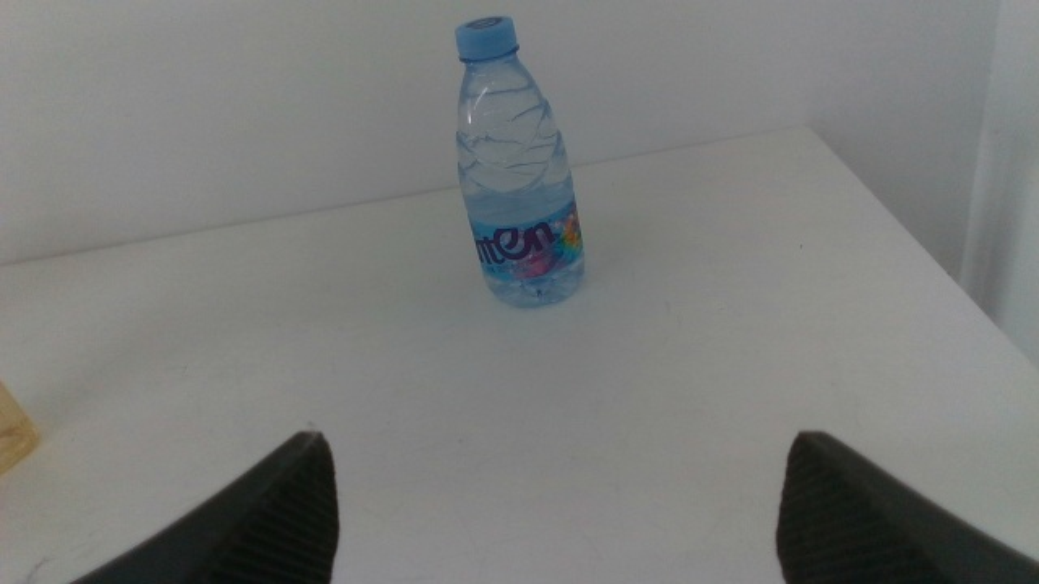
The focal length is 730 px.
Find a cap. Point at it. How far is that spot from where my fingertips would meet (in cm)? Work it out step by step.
Where the fingertips would meet: at (560, 486), depth ~ 11.9 cm
Cap: at (484, 38), depth ~ 37.9 cm
Ahead = object depth - fingertip depth = 37.9 - 11.9 = 26.0 cm
Right of the fingertips ~ -2.4 cm
Down from the fingertips ~ -16.2 cm
Straight-line distance = sqrt(ahead**2 + right**2 + down**2) = sqrt(26.0**2 + (-2.4)**2 + (-16.2)**2) = 30.7 cm
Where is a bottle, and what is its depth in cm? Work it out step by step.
Position in the image: (513, 169)
Opposite edges: (457, 174), (563, 150)
Apparent size = sqrt((563 - 457)**2 + (174 - 150)**2) = 109 px
True size ~ 6.3 cm
Depth = focal length * true size / apparent size = 730 * 6.3 / 109 = 42.2 cm
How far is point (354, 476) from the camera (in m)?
0.362
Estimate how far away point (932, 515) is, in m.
0.088
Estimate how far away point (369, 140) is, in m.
0.636
